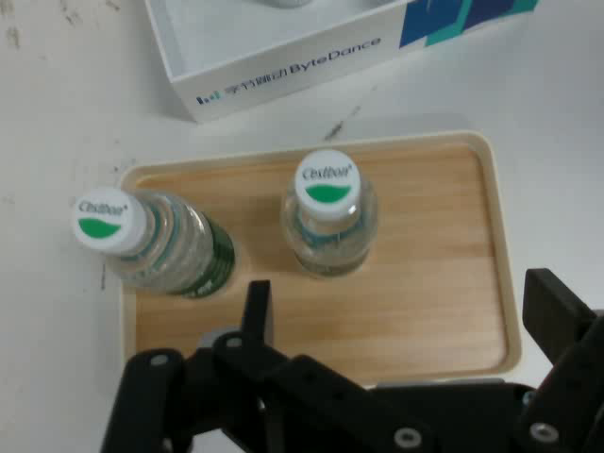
> Straight-line distance, the tray at (424, 311) to pixel (129, 64), in inches? A rough figure will do.
roughly 13 inches
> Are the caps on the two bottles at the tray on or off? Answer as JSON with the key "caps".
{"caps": "on"}
> What is the distance between the camera and the tray at (424, 311), in inches? A rough figure will do.
roughly 17 inches
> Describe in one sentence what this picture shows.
A view from above shows a black gripper over a wood-coloured tray holding clear bottles with white and green caps, with a white ByteDance box behind it on a pale surface.
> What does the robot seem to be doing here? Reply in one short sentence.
It seems to be handling bottles on or near a tray.
> What's the z-distance of pixel (308, 414) from the camera, in inches? A rough figure will do.
roughly 4 inches
